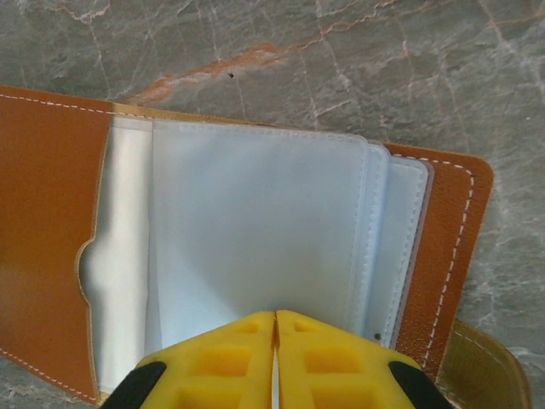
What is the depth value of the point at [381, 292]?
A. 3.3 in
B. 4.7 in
A

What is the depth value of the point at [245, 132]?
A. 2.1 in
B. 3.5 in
B

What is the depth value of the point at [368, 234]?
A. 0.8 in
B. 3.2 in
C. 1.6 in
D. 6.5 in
B

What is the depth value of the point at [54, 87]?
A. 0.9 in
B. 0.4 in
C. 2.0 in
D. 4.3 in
D

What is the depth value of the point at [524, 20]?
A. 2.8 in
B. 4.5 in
A

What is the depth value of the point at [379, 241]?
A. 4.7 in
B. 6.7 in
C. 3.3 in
C

